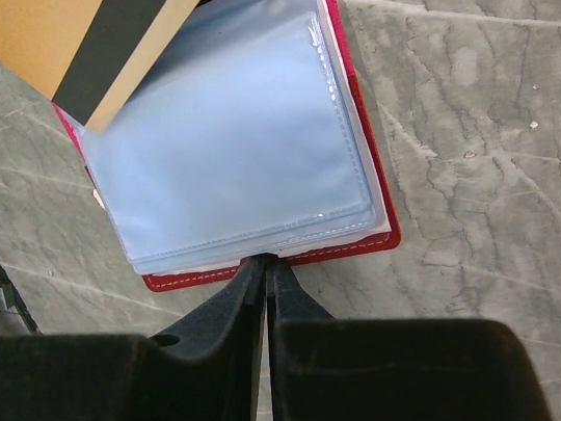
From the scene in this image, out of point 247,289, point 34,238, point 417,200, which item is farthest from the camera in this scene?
point 34,238

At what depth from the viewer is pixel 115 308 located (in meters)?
0.185

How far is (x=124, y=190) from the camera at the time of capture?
143 millimetres

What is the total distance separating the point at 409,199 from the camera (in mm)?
131

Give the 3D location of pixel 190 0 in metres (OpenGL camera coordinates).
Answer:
(-0.023, 0.053, -0.103)

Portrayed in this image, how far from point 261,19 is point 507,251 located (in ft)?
0.340

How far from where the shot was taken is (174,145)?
0.131 m

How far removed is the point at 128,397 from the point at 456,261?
0.127 metres

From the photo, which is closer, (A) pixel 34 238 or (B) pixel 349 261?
(B) pixel 349 261

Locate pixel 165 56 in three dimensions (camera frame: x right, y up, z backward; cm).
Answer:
(-3.4, 4.6, -12.2)

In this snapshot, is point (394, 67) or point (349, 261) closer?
point (394, 67)

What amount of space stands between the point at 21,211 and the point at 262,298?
124 millimetres

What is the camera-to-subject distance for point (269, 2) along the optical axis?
0.108m

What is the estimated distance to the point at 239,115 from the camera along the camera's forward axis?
121mm

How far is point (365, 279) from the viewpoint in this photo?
14.7 cm

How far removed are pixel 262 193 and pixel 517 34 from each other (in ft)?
0.269

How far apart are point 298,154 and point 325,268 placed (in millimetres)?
49

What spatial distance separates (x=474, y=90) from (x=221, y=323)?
0.302 ft

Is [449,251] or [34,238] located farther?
[34,238]

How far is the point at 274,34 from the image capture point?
11.1 centimetres

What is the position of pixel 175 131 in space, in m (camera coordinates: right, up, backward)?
(-0.033, 0.025, -0.129)

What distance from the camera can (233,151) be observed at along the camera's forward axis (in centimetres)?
12.5

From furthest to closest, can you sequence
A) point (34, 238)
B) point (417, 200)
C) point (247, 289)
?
point (34, 238)
point (417, 200)
point (247, 289)
